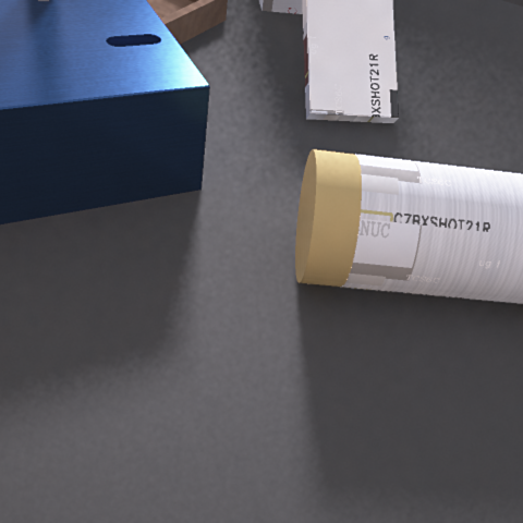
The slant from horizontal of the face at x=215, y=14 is 90°.
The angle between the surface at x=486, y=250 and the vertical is 27°.
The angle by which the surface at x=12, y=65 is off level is 0°.
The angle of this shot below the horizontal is 42°.
